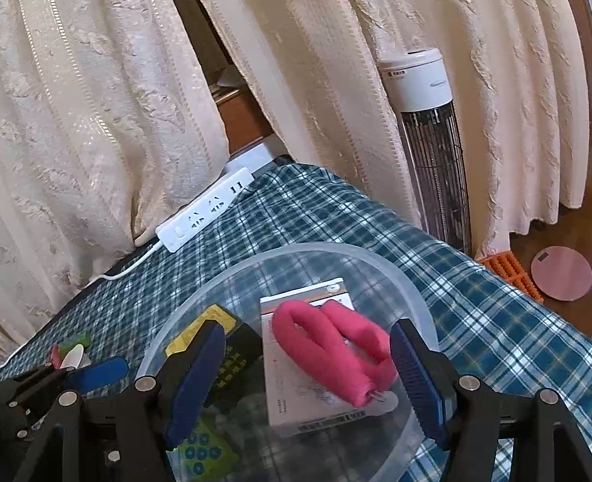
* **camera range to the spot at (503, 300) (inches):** 6.0
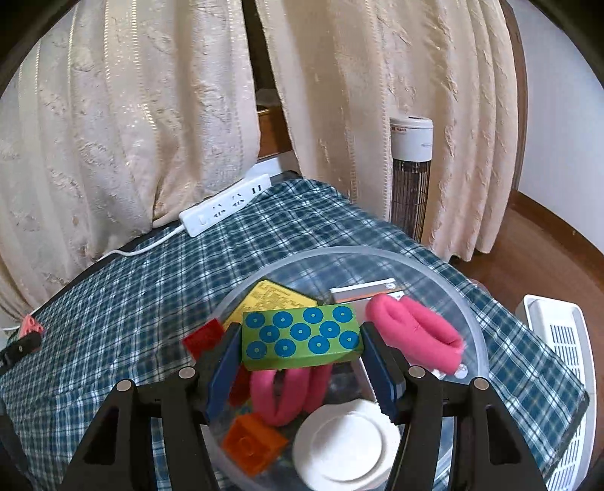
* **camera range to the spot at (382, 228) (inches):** 11.6
